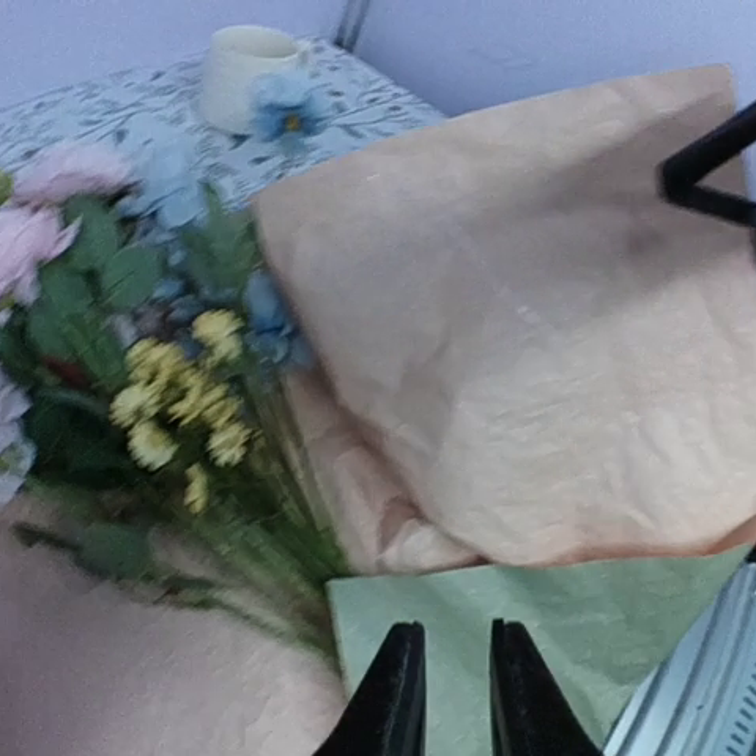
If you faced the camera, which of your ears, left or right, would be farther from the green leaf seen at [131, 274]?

left

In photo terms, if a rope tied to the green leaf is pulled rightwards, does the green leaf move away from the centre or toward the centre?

toward the centre

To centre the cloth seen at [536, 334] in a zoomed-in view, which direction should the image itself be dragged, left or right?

left

